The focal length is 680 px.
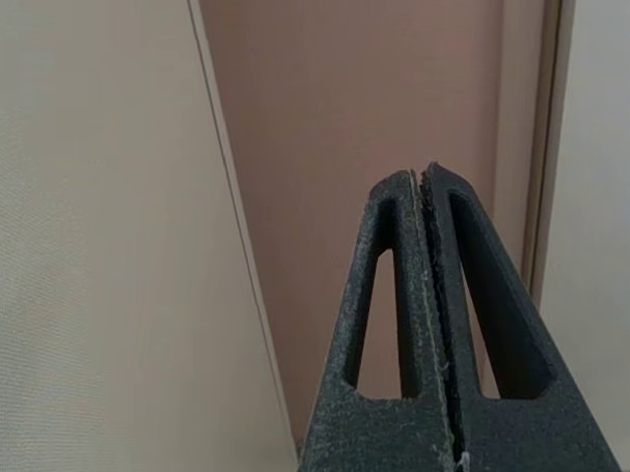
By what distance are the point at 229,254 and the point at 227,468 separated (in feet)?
0.555

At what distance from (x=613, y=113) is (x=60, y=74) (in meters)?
0.453

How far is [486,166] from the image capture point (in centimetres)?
64.9

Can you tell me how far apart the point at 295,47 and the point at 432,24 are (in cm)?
12.3

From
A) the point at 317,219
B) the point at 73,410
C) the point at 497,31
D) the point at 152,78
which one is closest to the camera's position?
the point at 73,410

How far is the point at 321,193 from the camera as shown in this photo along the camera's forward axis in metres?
0.696

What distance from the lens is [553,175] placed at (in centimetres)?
61.1

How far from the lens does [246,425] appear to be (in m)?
0.593

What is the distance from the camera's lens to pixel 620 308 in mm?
694

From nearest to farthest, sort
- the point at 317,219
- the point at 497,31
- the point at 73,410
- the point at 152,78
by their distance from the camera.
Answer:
1. the point at 73,410
2. the point at 152,78
3. the point at 497,31
4. the point at 317,219

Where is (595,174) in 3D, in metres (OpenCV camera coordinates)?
(0.257, -0.056, 0.601)

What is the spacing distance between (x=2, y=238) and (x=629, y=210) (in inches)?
21.64

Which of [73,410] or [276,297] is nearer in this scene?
[73,410]

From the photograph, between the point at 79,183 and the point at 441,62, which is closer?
the point at 79,183

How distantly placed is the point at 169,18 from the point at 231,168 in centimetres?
16.0

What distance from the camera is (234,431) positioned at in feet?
1.826

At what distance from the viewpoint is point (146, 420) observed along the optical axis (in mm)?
386

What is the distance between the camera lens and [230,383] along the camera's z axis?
554mm

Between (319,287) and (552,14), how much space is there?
0.388m

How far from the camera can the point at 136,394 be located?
371 millimetres

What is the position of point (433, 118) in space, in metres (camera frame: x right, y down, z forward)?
(0.112, -0.111, 0.628)

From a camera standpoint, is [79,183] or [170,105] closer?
[79,183]

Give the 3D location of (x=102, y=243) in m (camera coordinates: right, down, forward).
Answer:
(-0.104, 0.003, 0.338)
